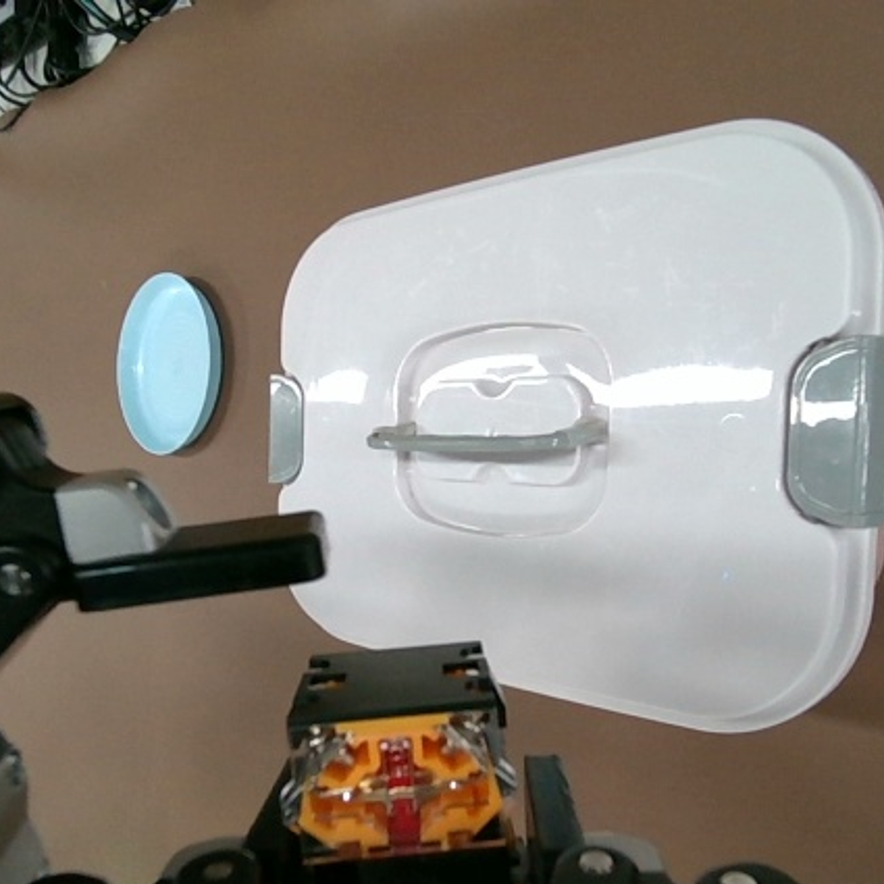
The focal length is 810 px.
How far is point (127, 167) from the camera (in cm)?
88.9
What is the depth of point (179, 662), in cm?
84.9
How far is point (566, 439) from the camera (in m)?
0.336
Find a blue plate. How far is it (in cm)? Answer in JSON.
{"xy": [169, 354], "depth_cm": 82.1}
